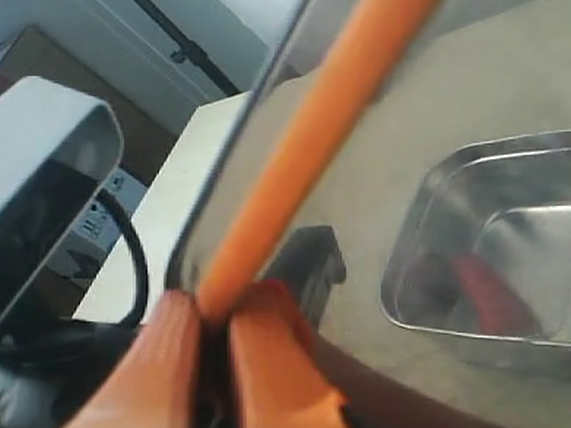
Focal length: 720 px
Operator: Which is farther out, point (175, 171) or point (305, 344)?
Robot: Point (175, 171).
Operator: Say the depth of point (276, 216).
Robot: Roughly 10.4 centimeters.
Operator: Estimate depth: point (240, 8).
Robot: Roughly 100.3 centimeters.
